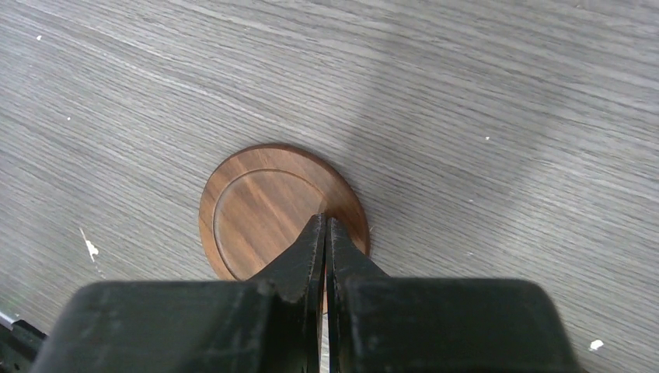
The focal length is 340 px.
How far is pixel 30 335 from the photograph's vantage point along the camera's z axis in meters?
0.263

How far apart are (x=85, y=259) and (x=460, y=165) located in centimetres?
24.0

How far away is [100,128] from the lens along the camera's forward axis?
7.48 inches

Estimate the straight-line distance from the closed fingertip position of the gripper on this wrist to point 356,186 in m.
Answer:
0.023

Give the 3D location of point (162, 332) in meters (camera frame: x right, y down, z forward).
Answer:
(-0.016, 0.013, 0.031)

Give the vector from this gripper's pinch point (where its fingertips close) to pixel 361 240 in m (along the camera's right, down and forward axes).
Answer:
(0.017, 0.007, 0.002)

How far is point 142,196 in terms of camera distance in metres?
0.193

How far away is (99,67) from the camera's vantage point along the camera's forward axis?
18.0cm

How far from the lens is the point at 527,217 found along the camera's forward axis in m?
0.133

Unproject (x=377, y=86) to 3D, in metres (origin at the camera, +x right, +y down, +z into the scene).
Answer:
(0.019, -0.042, 0.138)

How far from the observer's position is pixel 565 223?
12.9 cm

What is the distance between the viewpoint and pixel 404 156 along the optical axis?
142mm

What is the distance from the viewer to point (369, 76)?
138 millimetres

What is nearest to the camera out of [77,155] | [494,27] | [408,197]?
[494,27]

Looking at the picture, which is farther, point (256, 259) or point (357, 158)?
point (256, 259)

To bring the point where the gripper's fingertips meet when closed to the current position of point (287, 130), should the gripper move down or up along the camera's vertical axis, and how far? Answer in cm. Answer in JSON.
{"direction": "up", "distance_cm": 4.3}

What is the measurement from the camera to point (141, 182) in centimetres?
19.0

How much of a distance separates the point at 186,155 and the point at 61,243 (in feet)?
0.428

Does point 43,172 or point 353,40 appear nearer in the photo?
point 353,40

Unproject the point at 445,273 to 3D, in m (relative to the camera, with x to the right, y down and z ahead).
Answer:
(0.051, 0.038, 0.148)

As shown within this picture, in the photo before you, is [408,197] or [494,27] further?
[408,197]

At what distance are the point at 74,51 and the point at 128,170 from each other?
0.070m

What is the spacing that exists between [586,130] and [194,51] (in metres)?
0.169

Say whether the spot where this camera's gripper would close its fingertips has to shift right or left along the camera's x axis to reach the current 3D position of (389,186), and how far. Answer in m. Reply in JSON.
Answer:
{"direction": "right", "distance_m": 0.029}

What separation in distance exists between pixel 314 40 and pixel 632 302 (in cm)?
16.4

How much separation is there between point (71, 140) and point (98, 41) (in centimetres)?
6.3

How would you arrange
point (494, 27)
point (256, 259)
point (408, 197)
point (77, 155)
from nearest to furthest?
point (494, 27)
point (408, 197)
point (256, 259)
point (77, 155)
